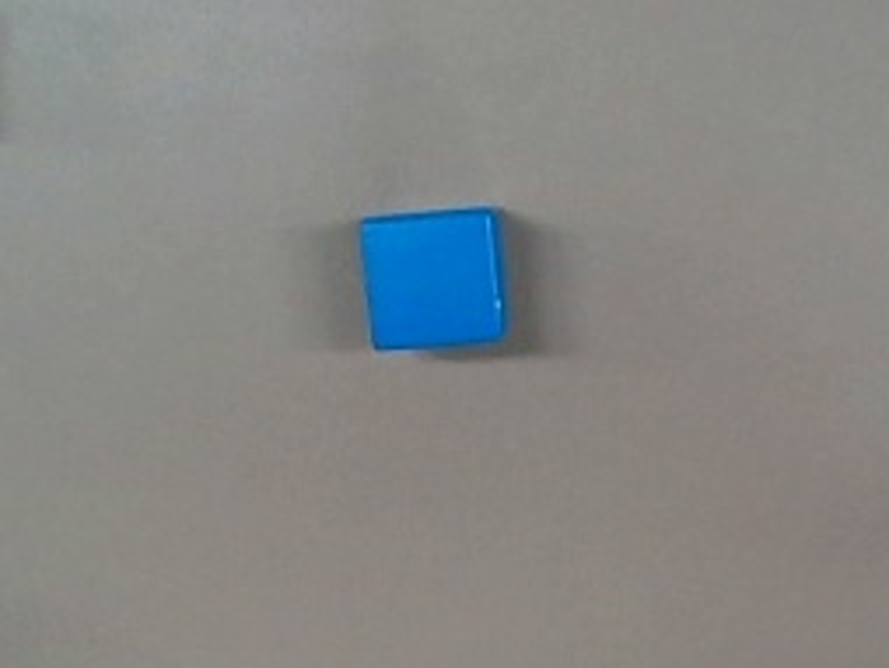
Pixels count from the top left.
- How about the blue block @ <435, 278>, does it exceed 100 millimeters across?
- Nope.
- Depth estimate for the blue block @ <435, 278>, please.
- 49.8 centimeters.
